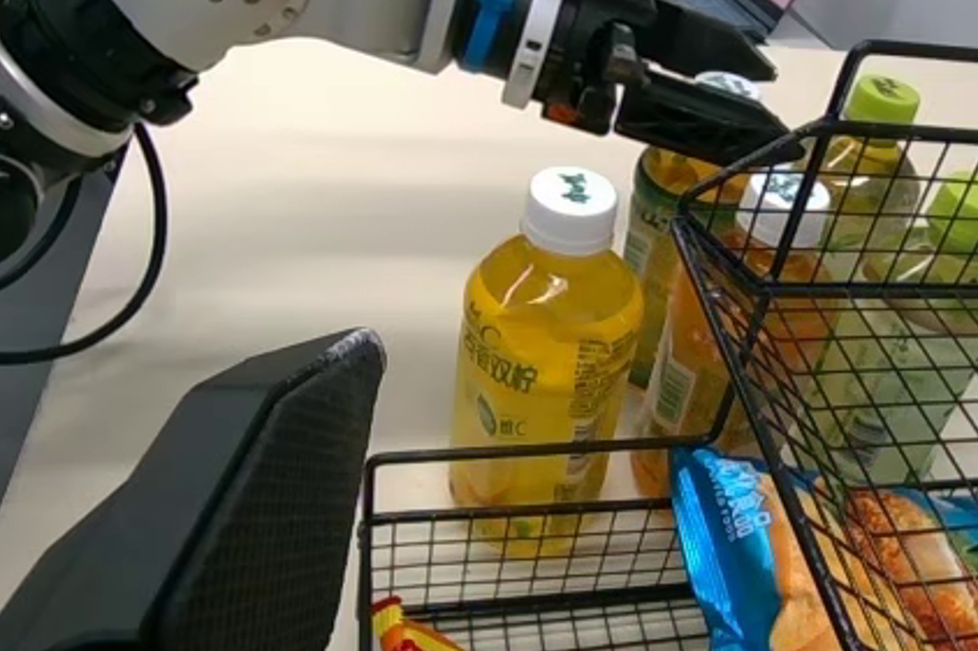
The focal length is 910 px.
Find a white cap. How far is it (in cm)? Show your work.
Position in the image: (571, 200)
Edge pixels: (526, 204), (616, 217)
Apparent size = √((616 - 526)² + (217 - 204)²) = 91 px
True size ≈ 3.0 cm
Distance from the camera = focal length × true size / apparent size = 910 × 3.0 / 91 = 30.0 cm
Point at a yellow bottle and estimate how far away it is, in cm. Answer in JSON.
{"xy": [552, 313], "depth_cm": 30.6}
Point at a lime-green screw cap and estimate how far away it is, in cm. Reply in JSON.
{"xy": [974, 209], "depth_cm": 34.7}
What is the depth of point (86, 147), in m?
0.332
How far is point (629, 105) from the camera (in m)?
0.344
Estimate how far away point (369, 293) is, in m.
0.477
